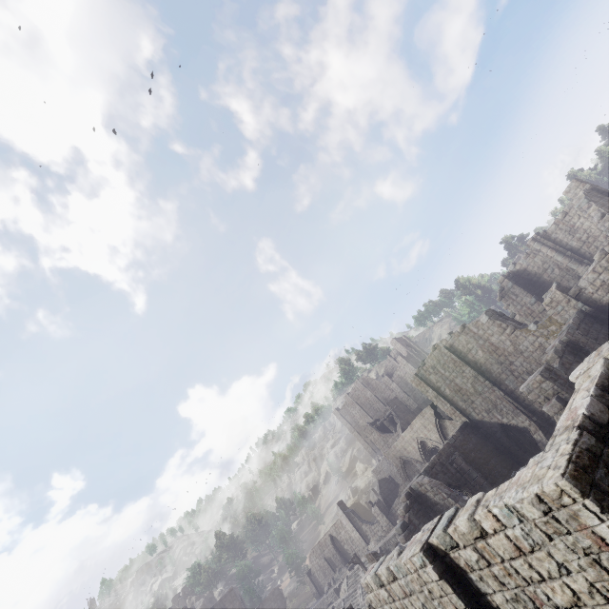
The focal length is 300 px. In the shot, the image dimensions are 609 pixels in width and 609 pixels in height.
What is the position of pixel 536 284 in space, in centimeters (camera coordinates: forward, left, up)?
(2938, -2235, 197)

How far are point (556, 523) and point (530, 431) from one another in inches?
961

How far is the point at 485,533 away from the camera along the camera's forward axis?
20.9ft

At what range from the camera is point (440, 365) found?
29.3m

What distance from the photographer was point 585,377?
731 centimetres

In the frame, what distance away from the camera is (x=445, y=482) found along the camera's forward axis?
23922 millimetres

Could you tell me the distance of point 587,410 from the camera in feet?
19.4

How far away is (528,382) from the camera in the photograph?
1420 cm

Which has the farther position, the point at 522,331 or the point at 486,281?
the point at 486,281

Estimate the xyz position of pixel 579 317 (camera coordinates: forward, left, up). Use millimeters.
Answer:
(18828, -16975, -794)

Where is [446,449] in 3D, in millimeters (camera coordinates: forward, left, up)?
(26094, -12191, -12435)

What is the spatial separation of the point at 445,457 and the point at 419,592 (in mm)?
19099

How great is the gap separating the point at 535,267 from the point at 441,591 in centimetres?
3028

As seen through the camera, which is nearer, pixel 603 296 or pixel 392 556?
pixel 392 556

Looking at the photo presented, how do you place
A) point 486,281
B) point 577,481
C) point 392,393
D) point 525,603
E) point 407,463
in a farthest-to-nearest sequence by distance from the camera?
point 486,281 > point 392,393 > point 407,463 > point 525,603 > point 577,481

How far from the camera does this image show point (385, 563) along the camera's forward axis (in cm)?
1018

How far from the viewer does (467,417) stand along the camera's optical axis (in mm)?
28812

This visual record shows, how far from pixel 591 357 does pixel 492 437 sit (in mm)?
23920

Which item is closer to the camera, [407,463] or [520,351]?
[520,351]

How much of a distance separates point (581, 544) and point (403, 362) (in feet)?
175

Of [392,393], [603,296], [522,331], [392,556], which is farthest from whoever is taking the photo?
[392,393]

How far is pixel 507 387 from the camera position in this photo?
2514cm

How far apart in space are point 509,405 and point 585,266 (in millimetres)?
13459
